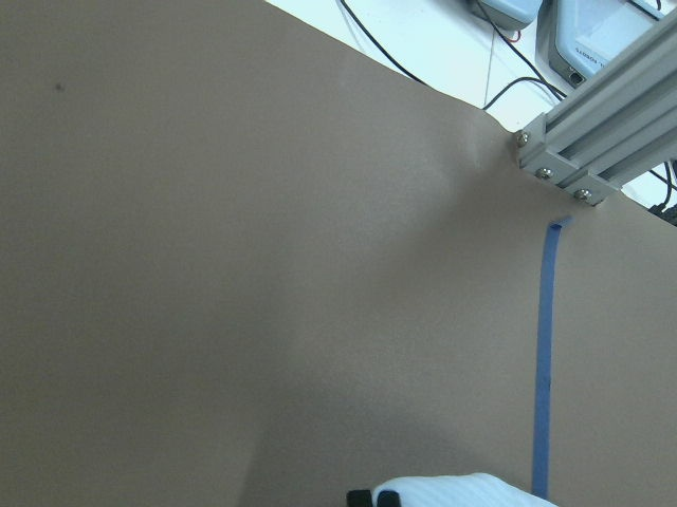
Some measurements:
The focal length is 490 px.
The spot at pixel (635,435) or the spot at pixel (224,263), which one's closer?

The spot at pixel (224,263).

How far into the scene is the spot at pixel (538,318), counting from the camera, in cm?

28.6 centimeters.

Please verify whether the lens is less than 10 centimeters from the spot at pixel (331,307). Yes or no?

No.

